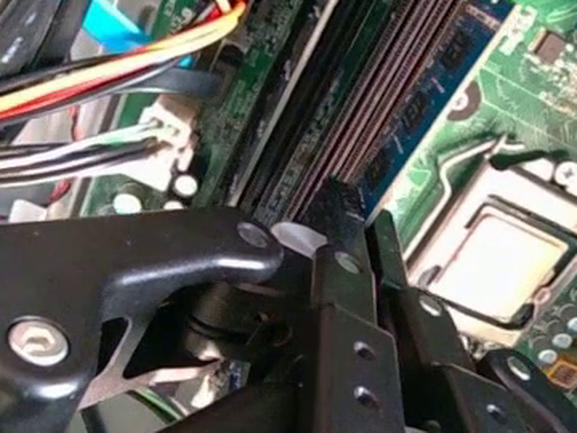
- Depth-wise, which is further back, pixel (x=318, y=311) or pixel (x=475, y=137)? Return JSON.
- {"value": "pixel (x=475, y=137)"}
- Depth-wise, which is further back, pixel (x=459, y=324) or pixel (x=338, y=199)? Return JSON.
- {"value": "pixel (x=459, y=324)"}
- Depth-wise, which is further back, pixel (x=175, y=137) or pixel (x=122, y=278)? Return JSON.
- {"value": "pixel (x=175, y=137)"}
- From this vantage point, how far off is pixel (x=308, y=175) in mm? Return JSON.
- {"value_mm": 180}
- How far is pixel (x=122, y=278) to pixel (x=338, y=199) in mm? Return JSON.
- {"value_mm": 76}
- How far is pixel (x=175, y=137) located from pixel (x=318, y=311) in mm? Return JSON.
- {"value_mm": 74}
